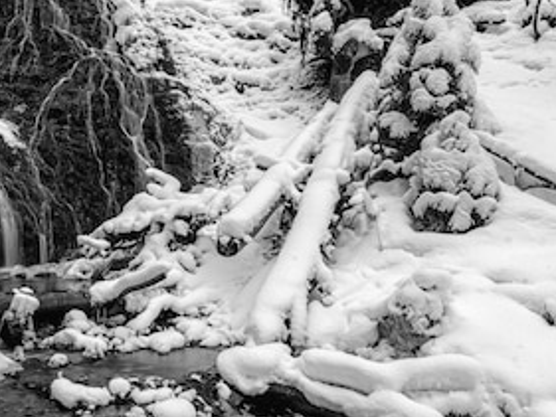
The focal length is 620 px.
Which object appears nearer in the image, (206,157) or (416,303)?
(416,303)

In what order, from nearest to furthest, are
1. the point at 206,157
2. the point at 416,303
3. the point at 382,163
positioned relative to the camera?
the point at 416,303 < the point at 382,163 < the point at 206,157

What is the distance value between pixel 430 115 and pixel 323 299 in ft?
7.45

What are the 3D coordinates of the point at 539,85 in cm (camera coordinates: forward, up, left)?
(783, 145, -300)

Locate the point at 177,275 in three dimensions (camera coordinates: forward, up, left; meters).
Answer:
(6.24, -0.69, 1.04)

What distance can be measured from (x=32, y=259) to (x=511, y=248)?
5586mm

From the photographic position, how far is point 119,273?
266 inches

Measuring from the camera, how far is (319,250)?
5.84m

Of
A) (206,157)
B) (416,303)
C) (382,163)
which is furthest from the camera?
(206,157)

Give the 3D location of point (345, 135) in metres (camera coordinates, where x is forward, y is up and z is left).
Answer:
(7.06, 0.82, -0.71)

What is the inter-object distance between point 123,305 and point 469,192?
3.43 meters

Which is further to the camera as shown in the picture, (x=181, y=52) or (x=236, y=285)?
(x=181, y=52)

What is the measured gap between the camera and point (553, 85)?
778cm

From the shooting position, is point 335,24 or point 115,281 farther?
point 335,24

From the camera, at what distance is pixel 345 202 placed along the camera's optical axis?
6483mm

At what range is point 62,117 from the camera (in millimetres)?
9197

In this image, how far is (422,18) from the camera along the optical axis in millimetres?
6720

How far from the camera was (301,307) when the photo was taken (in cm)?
521

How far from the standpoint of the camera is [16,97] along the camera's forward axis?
9.27 m

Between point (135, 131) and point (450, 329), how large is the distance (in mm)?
6108

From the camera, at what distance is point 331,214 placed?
6071 mm

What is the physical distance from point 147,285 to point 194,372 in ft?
5.40

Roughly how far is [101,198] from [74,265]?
70.5 inches
